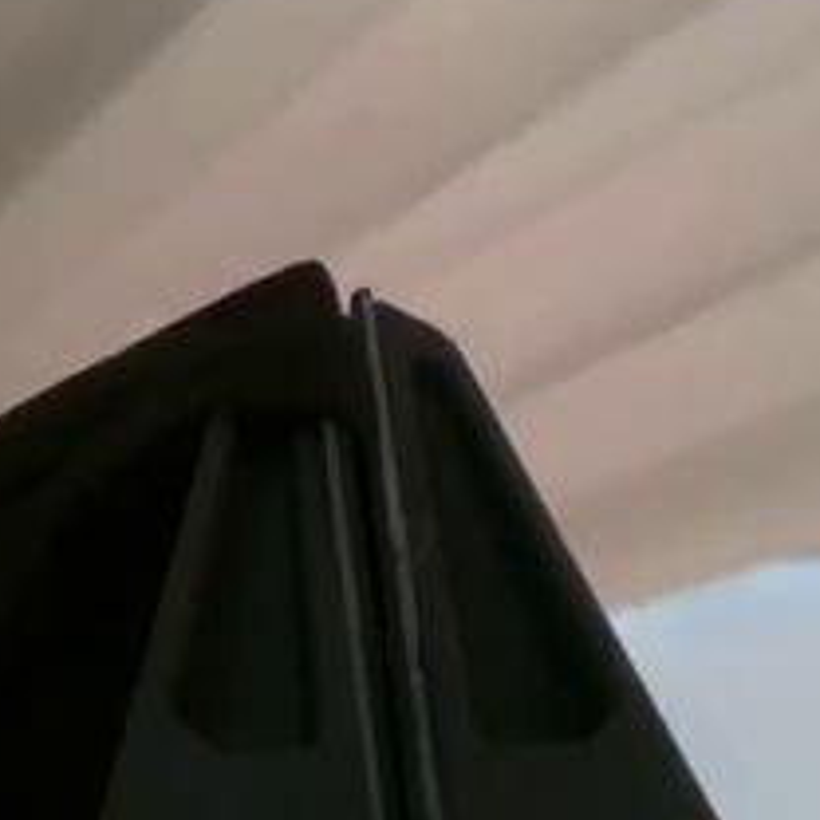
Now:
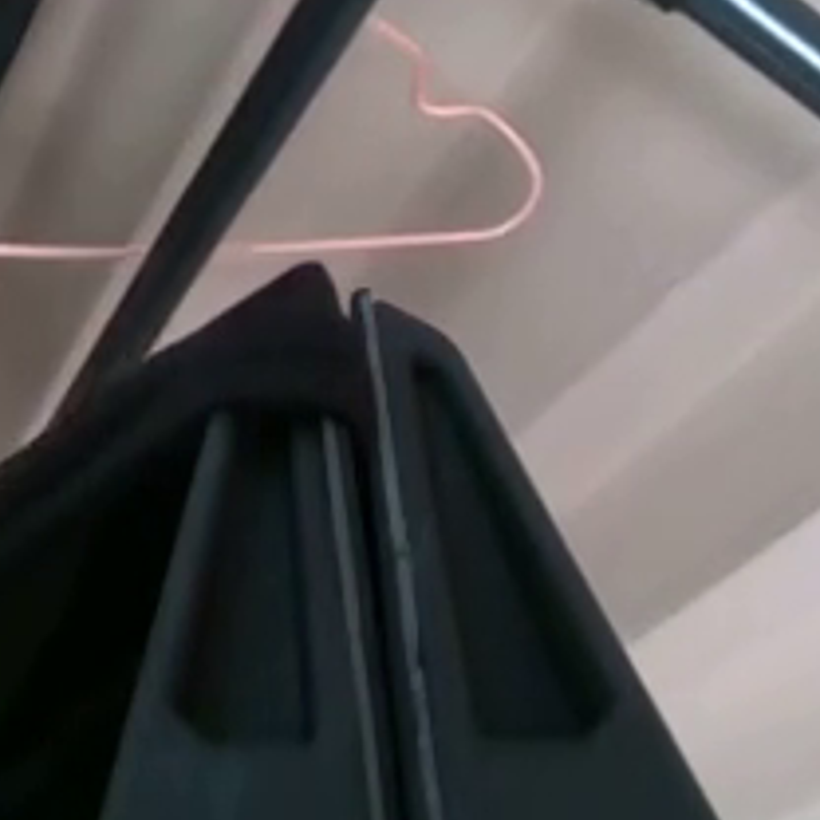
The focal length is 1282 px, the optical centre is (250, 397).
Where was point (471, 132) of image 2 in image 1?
out of view
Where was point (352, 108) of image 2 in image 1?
out of view
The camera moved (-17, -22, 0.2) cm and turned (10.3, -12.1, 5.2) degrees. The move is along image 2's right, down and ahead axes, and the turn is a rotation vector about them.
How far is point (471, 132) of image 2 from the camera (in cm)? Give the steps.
In image 1: out of view, so can't triangulate
Depth ≈ 67.2 cm
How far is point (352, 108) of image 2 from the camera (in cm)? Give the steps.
In image 1: out of view, so can't triangulate
Depth ≈ 68.3 cm
